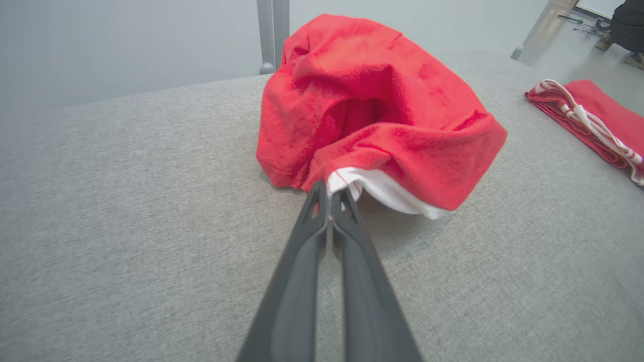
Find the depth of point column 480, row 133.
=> From the viewpoint of this photo, point column 480, row 133 is 5.2 inches away.
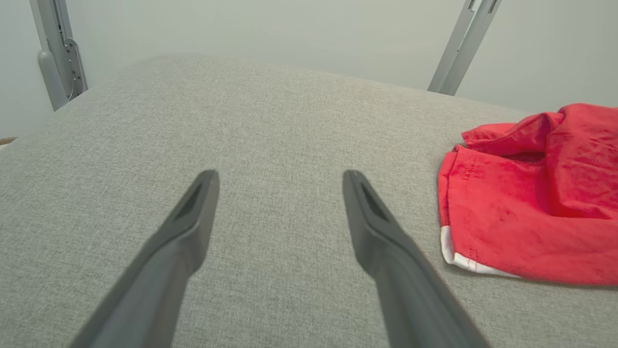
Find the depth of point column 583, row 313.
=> From the viewpoint of this photo, point column 583, row 313 is 9.2 inches away.
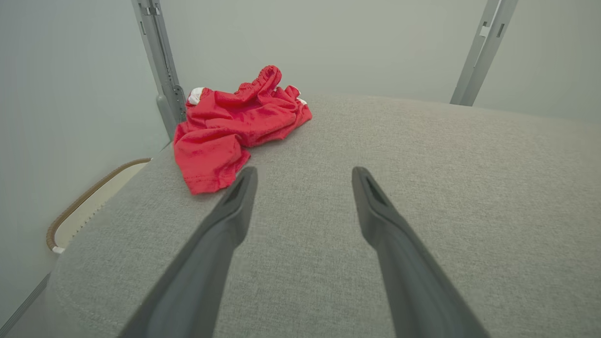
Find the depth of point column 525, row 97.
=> From the viewpoint of this photo, point column 525, row 97 is 28.1 inches away.
